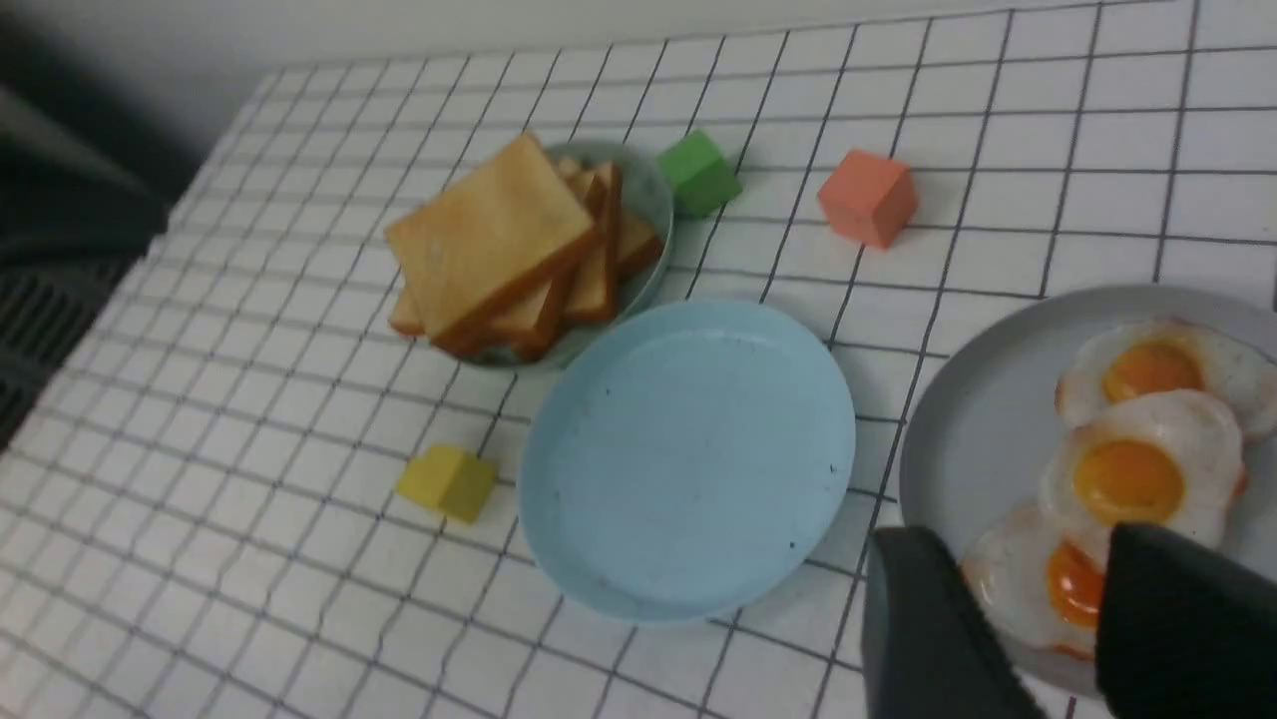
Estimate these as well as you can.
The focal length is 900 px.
Input: In a mirrored copy of this image, which would be further right, the toast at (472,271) or the egg at (1154,356)?
Output: The toast.
Input: After a horizontal mirror of the image, is the egg at (1154,356) found to the right or left of the yellow block at (450,477)?
Output: Left.
Input: With a gradient filter shading the lower part of the frame, which of the yellow block at (450,477) or the toast receives heavier shading?
Output: The yellow block.
